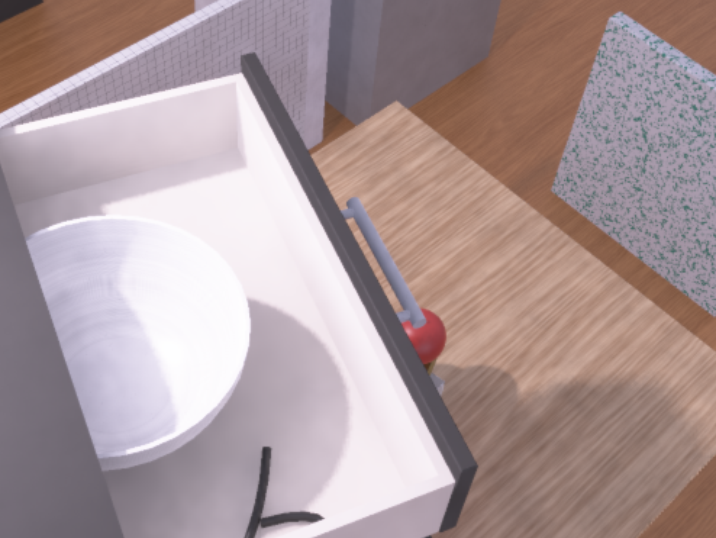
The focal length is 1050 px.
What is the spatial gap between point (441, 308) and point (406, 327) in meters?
0.210

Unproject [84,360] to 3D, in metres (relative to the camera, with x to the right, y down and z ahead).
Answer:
(-0.198, 0.066, 0.766)

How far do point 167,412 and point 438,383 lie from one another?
21.66 inches

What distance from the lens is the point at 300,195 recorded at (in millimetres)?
781

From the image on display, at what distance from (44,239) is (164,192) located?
0.146m

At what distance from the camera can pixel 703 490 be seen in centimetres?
227.8

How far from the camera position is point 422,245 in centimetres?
142.2

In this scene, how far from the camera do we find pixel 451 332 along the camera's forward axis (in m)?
1.340

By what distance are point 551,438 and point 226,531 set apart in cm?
64.5

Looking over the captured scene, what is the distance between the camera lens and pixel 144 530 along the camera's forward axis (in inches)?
27.43

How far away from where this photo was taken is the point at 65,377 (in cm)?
64.3

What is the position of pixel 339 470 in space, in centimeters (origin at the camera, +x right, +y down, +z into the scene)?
(-1.3, 14.1, 73.2)

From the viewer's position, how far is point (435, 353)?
1165 mm

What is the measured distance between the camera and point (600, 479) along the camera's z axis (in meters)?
1.231
